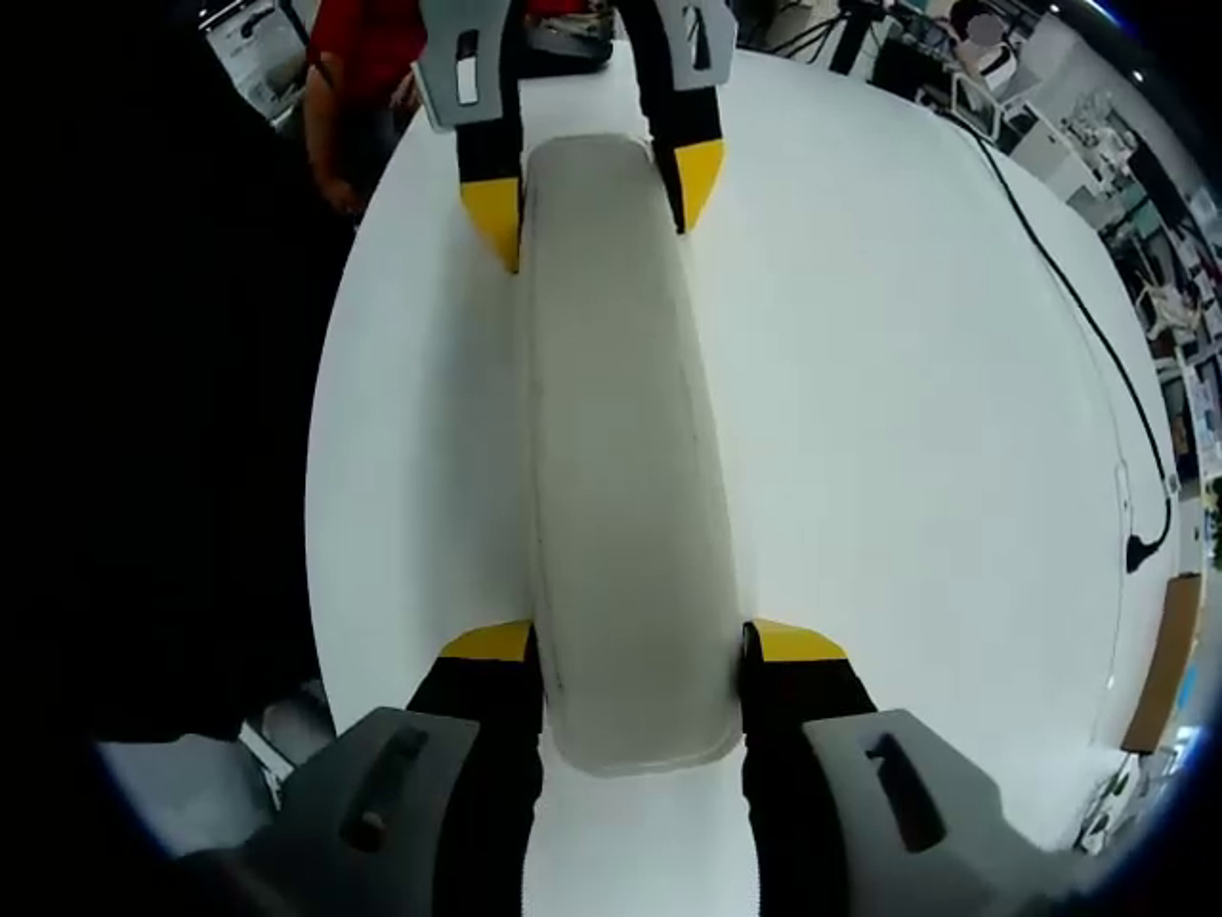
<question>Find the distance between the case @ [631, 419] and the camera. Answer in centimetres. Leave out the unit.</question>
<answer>10.8</answer>
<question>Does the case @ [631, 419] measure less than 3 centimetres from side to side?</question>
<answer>no</answer>
